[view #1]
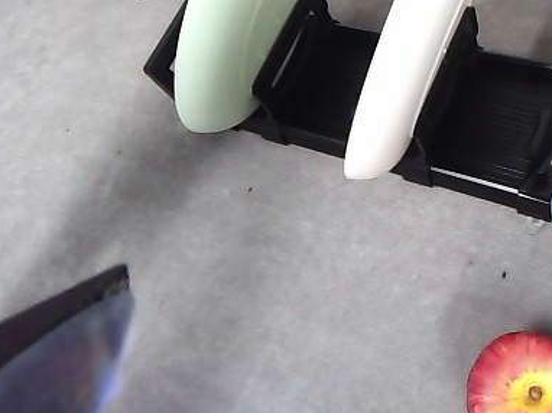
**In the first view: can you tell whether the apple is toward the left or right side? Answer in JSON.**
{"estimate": "right"}

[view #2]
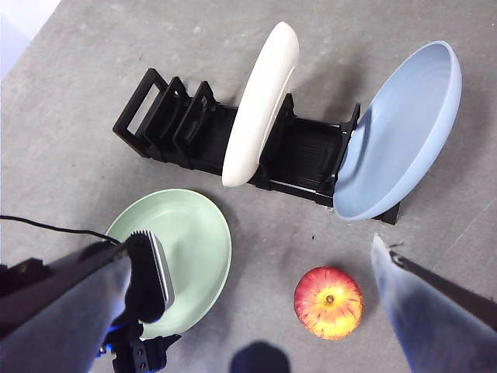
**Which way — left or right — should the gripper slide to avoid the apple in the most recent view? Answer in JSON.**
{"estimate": "left"}

